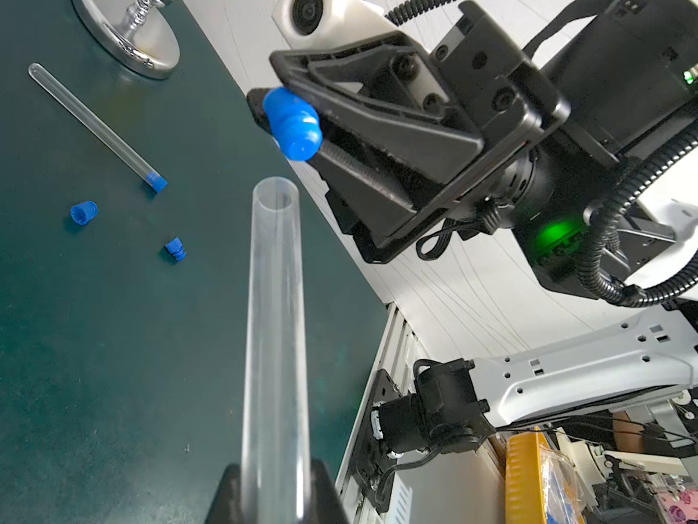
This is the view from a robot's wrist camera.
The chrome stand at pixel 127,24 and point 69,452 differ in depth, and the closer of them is point 69,452.
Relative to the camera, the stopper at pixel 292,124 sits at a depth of 12.7 centimeters.
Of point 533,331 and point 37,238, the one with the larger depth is point 533,331.
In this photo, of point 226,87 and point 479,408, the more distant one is point 226,87.
